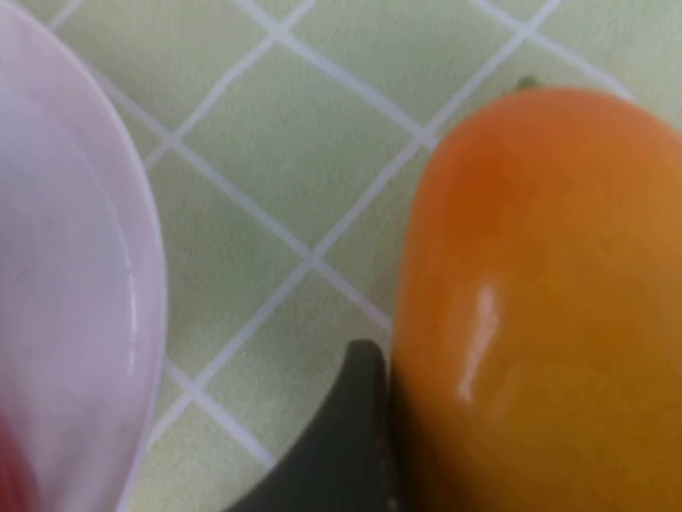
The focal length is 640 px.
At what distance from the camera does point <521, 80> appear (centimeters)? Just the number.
15.9
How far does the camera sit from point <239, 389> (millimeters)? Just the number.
142
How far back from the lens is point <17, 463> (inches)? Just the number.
5.4
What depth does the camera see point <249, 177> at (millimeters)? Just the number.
155
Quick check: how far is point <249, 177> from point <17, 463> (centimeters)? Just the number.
8.0
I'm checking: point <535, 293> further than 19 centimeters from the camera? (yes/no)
no
